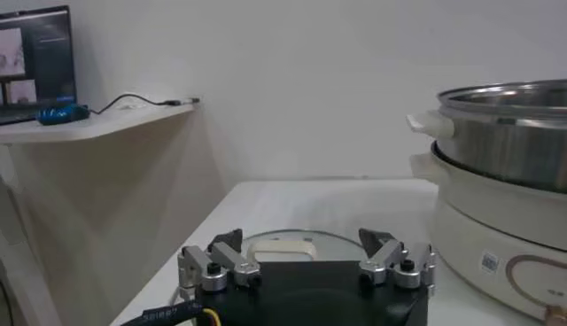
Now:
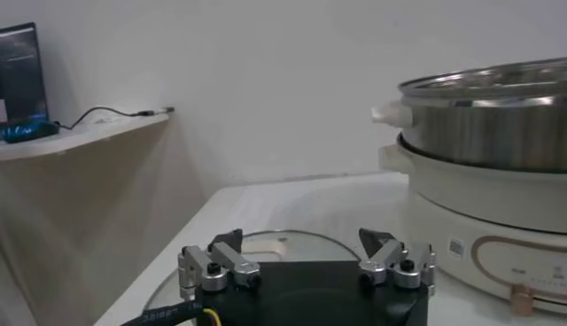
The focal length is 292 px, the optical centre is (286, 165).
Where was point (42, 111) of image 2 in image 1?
[69, 93]
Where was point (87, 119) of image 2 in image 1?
[115, 105]
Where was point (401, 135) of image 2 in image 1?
[436, 144]
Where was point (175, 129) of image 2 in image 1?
[199, 120]
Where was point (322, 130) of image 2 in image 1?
[346, 131]
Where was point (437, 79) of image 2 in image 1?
[478, 90]
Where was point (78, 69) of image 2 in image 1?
[107, 54]
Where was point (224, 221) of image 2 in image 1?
[241, 218]
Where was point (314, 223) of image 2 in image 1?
[335, 225]
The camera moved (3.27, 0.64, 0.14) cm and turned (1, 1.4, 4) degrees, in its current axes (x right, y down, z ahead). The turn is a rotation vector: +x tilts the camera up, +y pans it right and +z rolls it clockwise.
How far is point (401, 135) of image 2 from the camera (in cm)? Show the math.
Same point in image 1: (436, 144)
Lens distortion: small
Without the rotation = (436, 144) rotated by (-1, -1.4, -4) degrees = (425, 139)
Parallax in x = 425 - 401 = 24 px
Pixels from centre = 425 - 286 = 139 px
Depth = (focal length · move right - pixels from centre · move ahead) / parallax = (292 · 3.27 - 139 · 0.14) / 24 = (954.84 - 19.46) / 24 = 935.38 / 24 = 39.0 cm
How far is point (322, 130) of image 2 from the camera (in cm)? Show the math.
Same point in image 1: (346, 131)
Lens distortion: small
Without the rotation = (346, 131) rotated by (-1, -1.4, -4) degrees = (336, 132)
Parallax in x = 336 - 322 = 14 px
Pixels from centre = 336 - 286 = 50 px
Depth = (focal length · move right - pixels from centre · move ahead) / parallax = (292 · 3.27 - 50 · 0.14) / 14 = (954.84 - 7) / 14 = 947.84 / 14 = 67.7 cm
